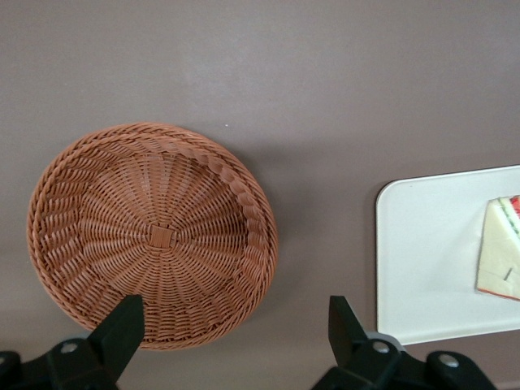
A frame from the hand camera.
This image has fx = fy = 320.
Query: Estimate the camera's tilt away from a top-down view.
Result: Approx. 15 deg.
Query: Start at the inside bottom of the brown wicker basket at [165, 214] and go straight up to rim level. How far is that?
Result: Approx. 0.045 m.
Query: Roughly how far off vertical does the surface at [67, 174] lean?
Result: Approx. 31 deg.
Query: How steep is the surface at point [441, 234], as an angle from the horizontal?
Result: Approx. 0 deg.
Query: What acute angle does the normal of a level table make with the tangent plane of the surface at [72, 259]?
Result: Approx. 37 deg.
